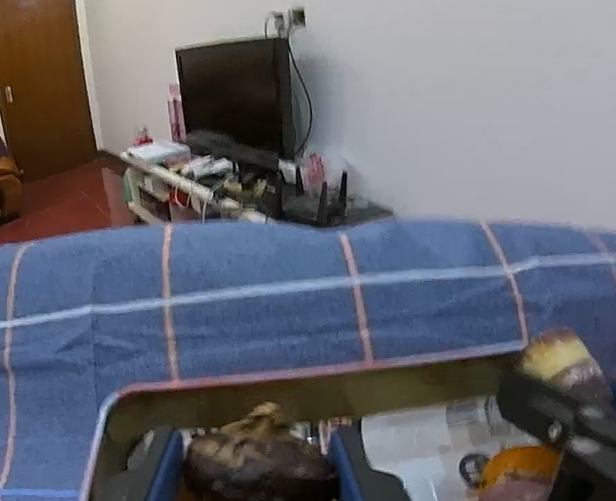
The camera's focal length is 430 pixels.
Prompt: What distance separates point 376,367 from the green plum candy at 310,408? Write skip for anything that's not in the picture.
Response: skip

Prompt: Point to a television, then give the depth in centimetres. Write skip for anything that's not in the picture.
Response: 235,101, 158.1 cm

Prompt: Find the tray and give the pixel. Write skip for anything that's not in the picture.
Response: 404,388

